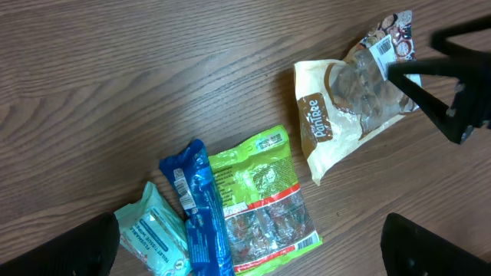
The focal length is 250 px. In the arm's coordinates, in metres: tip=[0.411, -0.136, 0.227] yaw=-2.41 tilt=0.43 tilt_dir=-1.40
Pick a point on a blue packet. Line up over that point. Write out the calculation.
Blue packet: pixel (185, 168)
Spot straight below the gripper: (204, 151)
Error right in the picture: about -0.022 m
Error up in the picture: about -0.017 m
Picture right, in the arm's axes = (cos(yaw), sin(yaw)) = (cos(-2.41), sin(-2.41)) = (-0.744, -0.668)
Picture up, in the arm's axes = (-sin(yaw), cos(yaw)) = (0.668, -0.744)
Move = error right * picture right + error up * picture up = -0.022 * (-0.744, -0.668) + (-0.017) * (0.668, -0.744) = (0.005, 0.027) m
Target = tip + move = (0.411, -0.136) + (0.005, 0.027) = (0.416, -0.109) m
Distance to move = sqrt(0.005^2 + 0.027^2) = 0.027 m
Lined up before moving (within 0.02 m)? 0.027 >= 0.02, so no
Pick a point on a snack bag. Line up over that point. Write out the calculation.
Snack bag: pixel (152, 238)
Spot straight below the gripper: (204, 151)
Error right in the picture: about -0.061 m
Error up in the picture: about -0.096 m
Picture right, in the arm's axes = (cos(yaw), sin(yaw)) = (cos(-2.41), sin(-2.41)) = (-0.744, -0.668)
Picture up, in the arm's axes = (-sin(yaw), cos(yaw)) = (0.668, -0.744)
Move = error right * picture right + error up * picture up = -0.061 * (-0.744, -0.668) + (-0.096) * (0.668, -0.744) = (-0.019, 0.112) m
Target = tip + move = (0.411, -0.136) + (-0.019, 0.112) = (0.392, -0.024) m
Distance to move = sqrt((-0.019)^2 + 0.112^2) = 0.114 m
Lined up before moving (within 0.02 m)? 0.114 >= 0.02, so no
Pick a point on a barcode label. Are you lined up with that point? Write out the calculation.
Barcode label: pixel (270, 141)
Spot straight below the gripper: (204, 151)
Error right in the picture: about 0.088 m
Error up in the picture: about 0.008 m
Picture right, in the arm's axes = (cos(yaw), sin(yaw)) = (cos(-2.41), sin(-2.41)) = (-0.744, -0.668)
Picture up, in the arm's axes = (-sin(yaw), cos(yaw)) = (0.668, -0.744)
Move = error right * picture right + error up * picture up = 0.088 * (-0.744, -0.668) + 0.008 * (0.668, -0.744) = (-0.060, -0.065) m
Target = tip + move = (0.411, -0.136) + (-0.060, -0.065) = (0.351, -0.201) m
Distance to move = sqrt((-0.060)^2 + (-0.065)^2) = 0.088 m
Lined up (within 0.02 m)? 0.088 >= 0.02, so no
